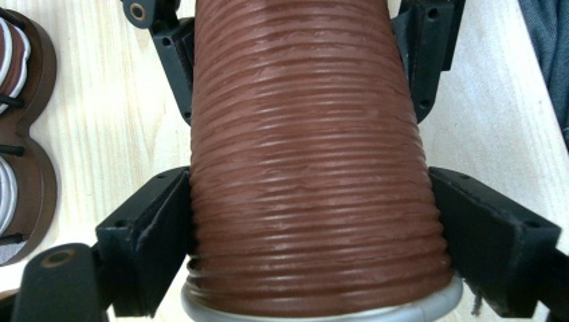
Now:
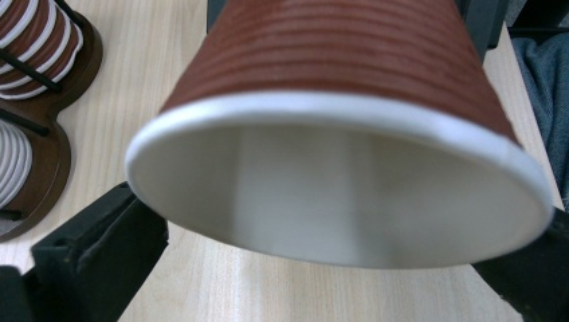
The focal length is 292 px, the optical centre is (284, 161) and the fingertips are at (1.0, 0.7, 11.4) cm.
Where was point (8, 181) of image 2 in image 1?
[0, 208]
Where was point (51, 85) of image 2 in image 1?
[11, 101]
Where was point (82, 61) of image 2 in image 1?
[35, 67]
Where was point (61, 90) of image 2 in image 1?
[23, 104]
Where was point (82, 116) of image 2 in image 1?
[53, 126]
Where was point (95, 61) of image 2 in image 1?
[49, 64]
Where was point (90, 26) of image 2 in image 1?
[32, 25]
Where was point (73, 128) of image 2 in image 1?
[48, 140]
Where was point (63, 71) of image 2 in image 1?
[19, 84]
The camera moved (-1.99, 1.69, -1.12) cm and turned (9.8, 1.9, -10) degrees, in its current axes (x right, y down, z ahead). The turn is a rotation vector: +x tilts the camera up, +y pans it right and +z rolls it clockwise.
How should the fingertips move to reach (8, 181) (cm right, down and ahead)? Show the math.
In image 1: (0, 208)
Lens distortion: small
Corrected for the turn = (0, 208) rotated by (-9.8, -1.9, 10) degrees = (-37, 208)
Disparity in x = -37 − 8 = -45 px
Pixels from centre = -37 − 284 = -321 px
Depth = (focal length × move right − pixels from centre × move ahead) ÷ disparity = (292 × (-1.99) − (-321) × (-1.12)) ÷ (-45) = (-581.08 − 359.52) ÷ (-45) = -940.6 ÷ (-45) = 20.9 cm
Right of the camera ≈ -19.9 cm
Down from the camera ≈ 1.5 cm
From the fingertips = (right, down, depth) − fingertips = (-19.9, 1.5, 20.9) − (1.0, 0.7, 11.4) = (-20.9, 0.8, 9.5) cm
Between the fingers? no
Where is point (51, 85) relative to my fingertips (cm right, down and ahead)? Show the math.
In image 1: (11, 101)
Lens distortion: small
Corrected for the turn = (11, 101) rotated by (-9.8, -1.9, 10) degrees = (13, 104)
Disparity in x = 13 − 51 = -38 px
Pixels from centre = 13 − 284 = -271 px
Depth = (focal length × move right − pixels from centre × move ahead) ÷ disparity = (292 × (-1.99) − (-271) × (-1.12)) ÷ (-38) = (-581.08 − 303.52) ÷ (-38) = -884.6 ÷ (-38) = 23.3 cm
Right of the camera ≈ -18.8 cm
Down from the camera ≈ -6.2 cm
From the fingertips = (right, down, depth) − fingertips = (-18.8, -6.2, 23.3) − (1.0, 0.7, 11.4) = (-19.8, -6.9, 11.9) cm
Between the fingers? no
